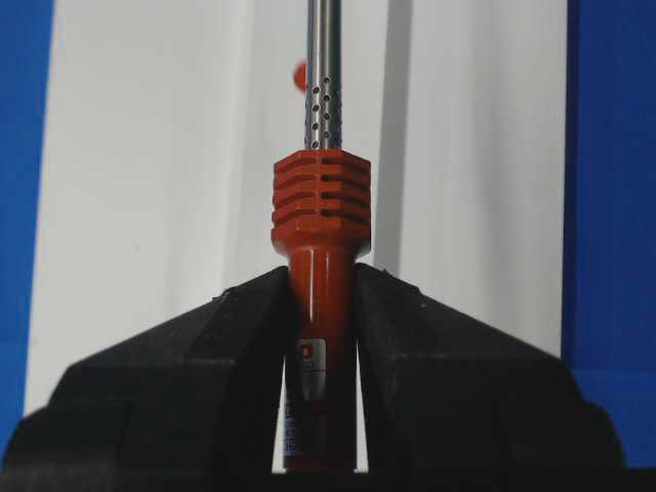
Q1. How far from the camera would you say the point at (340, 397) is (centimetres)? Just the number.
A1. 14.4

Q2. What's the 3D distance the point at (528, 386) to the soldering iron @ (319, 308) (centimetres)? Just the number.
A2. 7.3

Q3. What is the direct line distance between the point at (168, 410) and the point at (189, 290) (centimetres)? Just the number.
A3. 21.9

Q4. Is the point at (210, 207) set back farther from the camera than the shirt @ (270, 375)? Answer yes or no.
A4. not in view

